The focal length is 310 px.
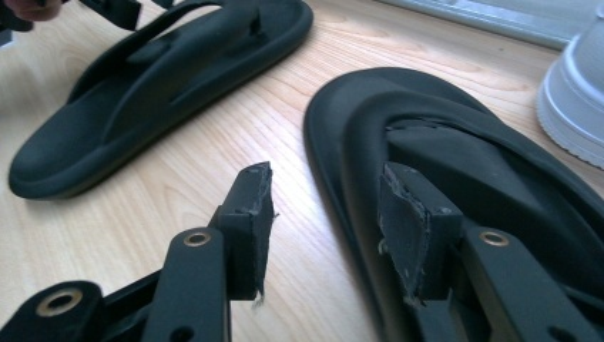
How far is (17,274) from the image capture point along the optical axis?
0.21 m

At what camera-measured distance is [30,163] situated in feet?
0.74

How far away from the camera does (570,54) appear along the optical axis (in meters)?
0.17

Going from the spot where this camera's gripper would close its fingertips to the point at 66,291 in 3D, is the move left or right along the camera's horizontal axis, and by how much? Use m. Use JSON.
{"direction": "left", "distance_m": 0.053}

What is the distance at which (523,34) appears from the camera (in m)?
0.23

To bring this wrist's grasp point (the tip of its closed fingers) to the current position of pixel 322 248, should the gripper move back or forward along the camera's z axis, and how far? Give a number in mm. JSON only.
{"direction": "forward", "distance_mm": 63}

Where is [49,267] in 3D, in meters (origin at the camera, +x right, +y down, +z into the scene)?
(-0.169, 0.065, 0.206)

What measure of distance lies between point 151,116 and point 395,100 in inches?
6.91

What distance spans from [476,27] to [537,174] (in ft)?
0.53

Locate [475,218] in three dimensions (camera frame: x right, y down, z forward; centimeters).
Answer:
(8.3, 2.3, 14.6)

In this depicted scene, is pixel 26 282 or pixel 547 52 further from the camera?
pixel 547 52

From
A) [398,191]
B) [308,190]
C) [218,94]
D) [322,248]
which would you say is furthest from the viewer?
[218,94]

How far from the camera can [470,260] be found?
0.212 feet

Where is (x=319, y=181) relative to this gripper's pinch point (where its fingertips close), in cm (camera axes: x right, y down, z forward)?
(0.3, 0.0, 8.2)

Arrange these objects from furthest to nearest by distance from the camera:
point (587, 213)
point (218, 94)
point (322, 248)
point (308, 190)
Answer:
point (218, 94), point (308, 190), point (322, 248), point (587, 213)

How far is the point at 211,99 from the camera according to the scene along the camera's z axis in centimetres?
25.2

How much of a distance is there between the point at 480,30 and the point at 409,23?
0.190ft

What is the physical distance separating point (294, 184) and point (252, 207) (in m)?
0.13

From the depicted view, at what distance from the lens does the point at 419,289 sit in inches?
2.94

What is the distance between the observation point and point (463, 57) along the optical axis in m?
0.24

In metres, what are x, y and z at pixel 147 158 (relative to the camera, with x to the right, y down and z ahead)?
(-0.122, -0.009, 0.245)

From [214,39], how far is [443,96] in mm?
168

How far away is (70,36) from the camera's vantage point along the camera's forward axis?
0.40m

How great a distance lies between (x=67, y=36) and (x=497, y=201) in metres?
0.51

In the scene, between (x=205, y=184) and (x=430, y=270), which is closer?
(x=430, y=270)

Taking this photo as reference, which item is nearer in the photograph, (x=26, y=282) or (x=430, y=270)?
(x=430, y=270)

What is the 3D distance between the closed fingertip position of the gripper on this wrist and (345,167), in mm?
75
